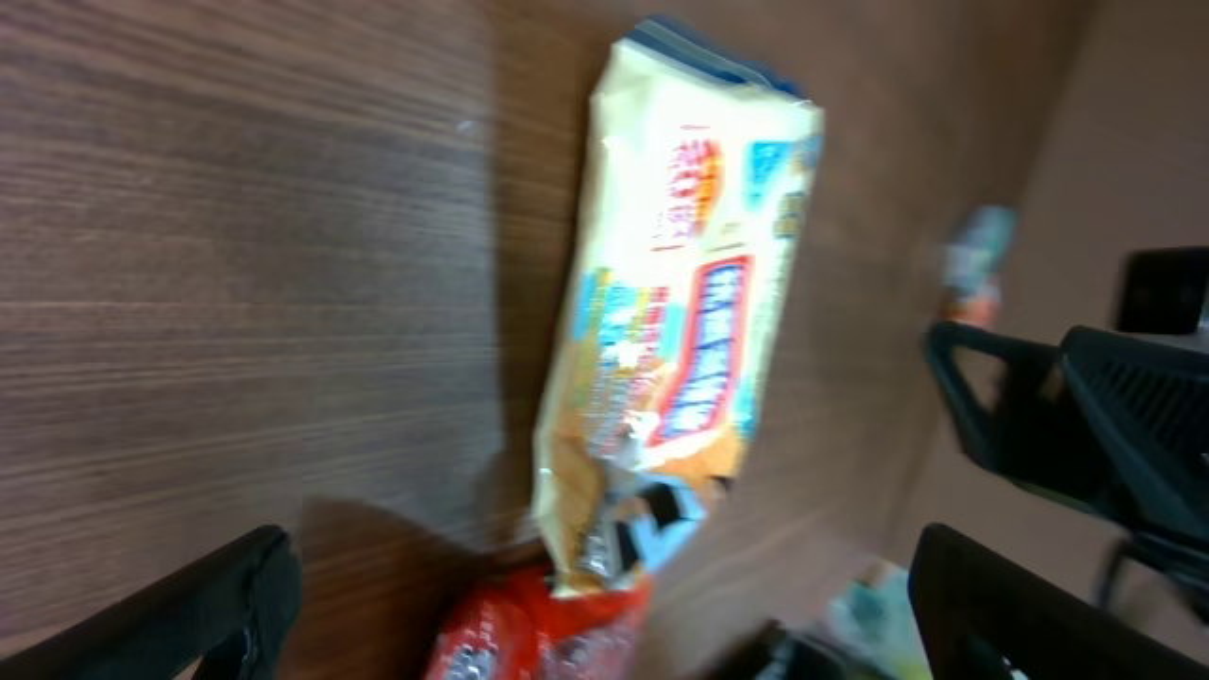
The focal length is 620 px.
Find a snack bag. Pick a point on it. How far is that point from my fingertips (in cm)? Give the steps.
Where the fingertips would meet: at (599, 558), depth ≈ 9.5 cm
Snack bag: at (707, 131), depth ≈ 20.1 cm
Forward = object depth - fingertip depth = 20.1 - 9.5 = 10.6 cm
Right of the fingertips ≈ 3.4 cm
Down from the fingertips ≈ -10.3 cm
Total distance = sqrt(forward^2 + right^2 + down^2) = sqrt(10.6^2 + 3.4^2 + (-10.3)^2) = 15.2 cm
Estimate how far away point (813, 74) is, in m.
0.30
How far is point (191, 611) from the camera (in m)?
0.07
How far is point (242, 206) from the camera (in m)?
0.14
